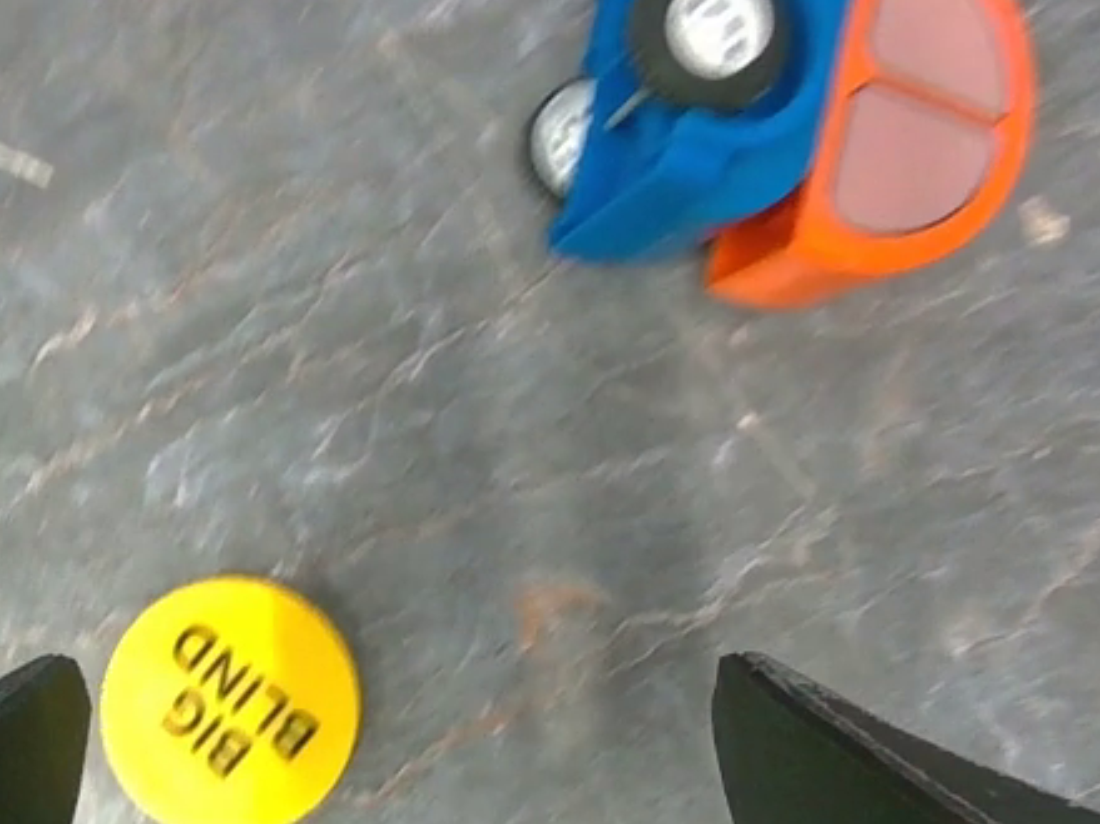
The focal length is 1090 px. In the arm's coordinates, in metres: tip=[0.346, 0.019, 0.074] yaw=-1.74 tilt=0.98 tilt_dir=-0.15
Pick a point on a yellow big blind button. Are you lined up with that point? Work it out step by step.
Yellow big blind button: at (231, 692)
Going straight down, the gripper lands at: (413, 668)
Gap right in the picture ≈ -0.035 m
Gap up in the picture ≈ -0.004 m
Picture right, in the arm's axes = (cos(yaw), sin(yaw)) = (cos(-1.74), sin(-1.74)) = (-0.168, -0.986)
Picture up, in the arm's axes = (-sin(yaw), cos(yaw)) = (0.986, -0.168)
Move = gap right × picture right + gap up × picture up = -0.035 × (-0.168, -0.986) + (-0.004) × (0.986, -0.168) = (0.002, 0.035) m
Goal = tip + move = (0.346, 0.019) + (0.002, 0.035) = (0.348, 0.054) m
Length of the move = √(0.002² + 0.035²) = 0.035 m
Lined up (within 0.02 m)? 0.035 ≥ 0.02, so no
